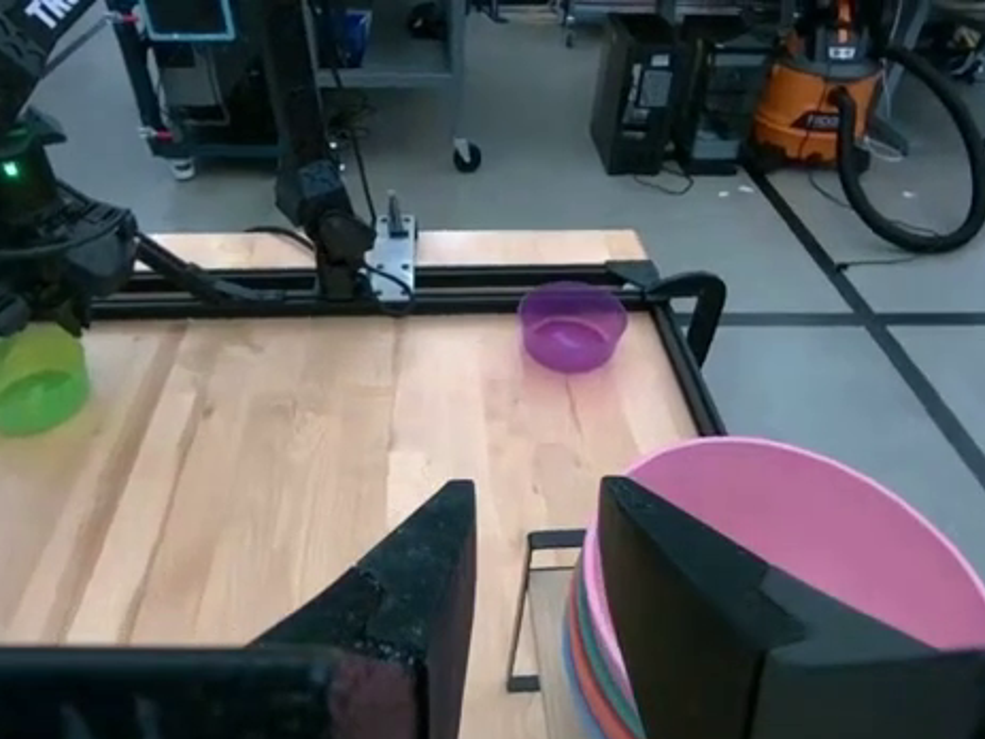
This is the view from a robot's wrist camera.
how far forward must the claw go to be level with the pink bowl at (807, 512)
[cm]
16.6 cm.
how far should the hand go to the side and up or down to be in front of the pink bowl at (807, 512)
[cm]
Right by 13.8 cm / down by 10.0 cm.
